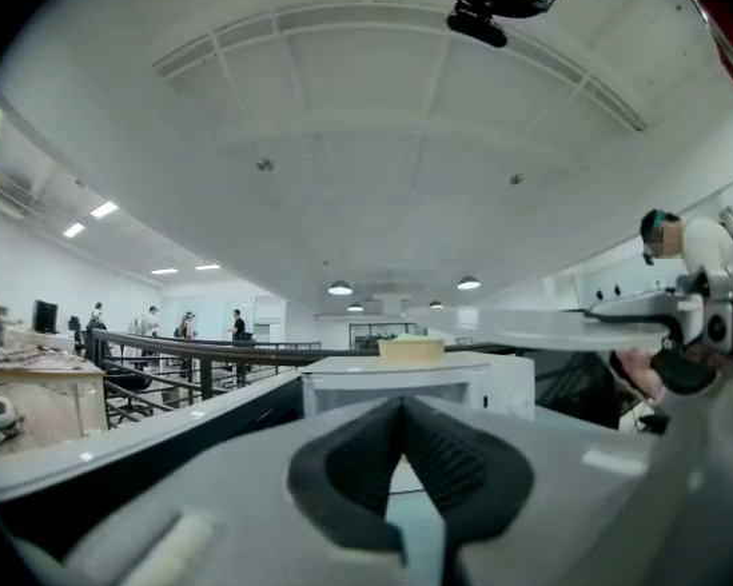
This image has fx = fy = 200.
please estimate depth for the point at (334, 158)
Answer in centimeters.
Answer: It's roughly 258.5 centimeters from the lens.
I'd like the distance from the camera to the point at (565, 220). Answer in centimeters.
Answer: The depth is 227.8 centimeters.
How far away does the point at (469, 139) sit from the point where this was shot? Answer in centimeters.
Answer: Looks like 208.0 centimeters.
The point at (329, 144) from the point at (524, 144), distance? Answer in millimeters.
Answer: It comes to 2652 millimeters.
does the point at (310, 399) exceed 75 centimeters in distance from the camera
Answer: No.
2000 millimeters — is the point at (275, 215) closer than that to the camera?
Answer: No.
